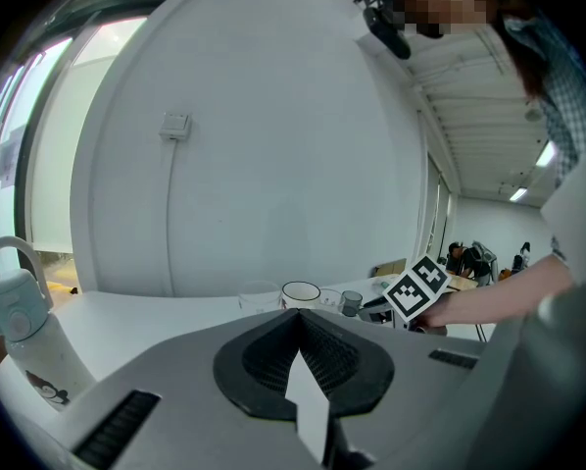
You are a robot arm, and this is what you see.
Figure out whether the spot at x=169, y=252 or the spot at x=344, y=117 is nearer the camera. The spot at x=169, y=252 is in front.
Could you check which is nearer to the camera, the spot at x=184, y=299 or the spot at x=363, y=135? The spot at x=184, y=299 is the nearer one.
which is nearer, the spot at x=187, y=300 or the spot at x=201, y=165 Looks like the spot at x=187, y=300.
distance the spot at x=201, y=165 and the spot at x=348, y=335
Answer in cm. I'd say 52.7 cm.
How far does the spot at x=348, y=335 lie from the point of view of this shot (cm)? Around 6.7 cm.
